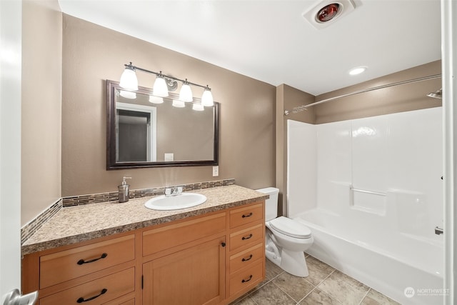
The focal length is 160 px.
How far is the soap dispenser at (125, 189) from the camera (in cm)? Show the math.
Endpoints: (125, 176), (122, 202)
Actual span ~ 20.6 cm
Span in pixels = sqrt((125 - 122)**2 + (202 - 176)**2) = 26 px
Distance from the camera = focal length * actual span / span in pixels = 160 * 20.6 / 26 = 126.8 cm
